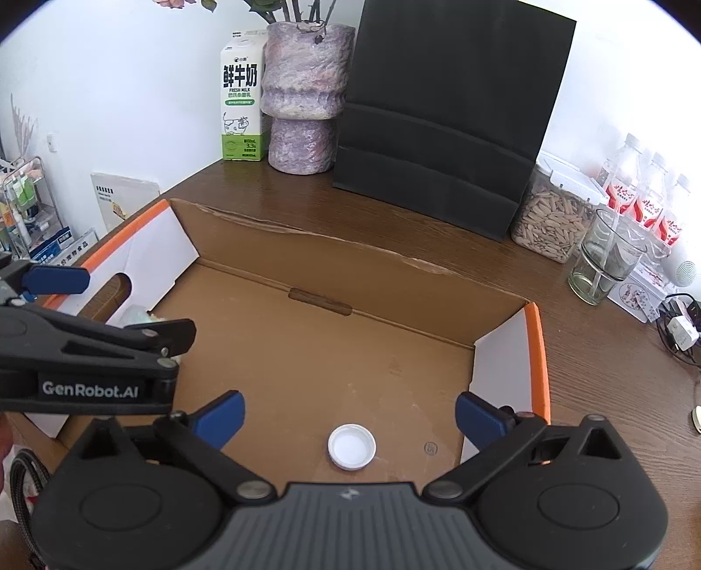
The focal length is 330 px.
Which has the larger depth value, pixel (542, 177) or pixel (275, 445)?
pixel (542, 177)
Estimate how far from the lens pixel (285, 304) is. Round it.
28 centimetres
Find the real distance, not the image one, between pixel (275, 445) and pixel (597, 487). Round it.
19 centimetres
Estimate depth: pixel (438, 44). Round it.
27 centimetres
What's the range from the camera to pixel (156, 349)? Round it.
12 centimetres
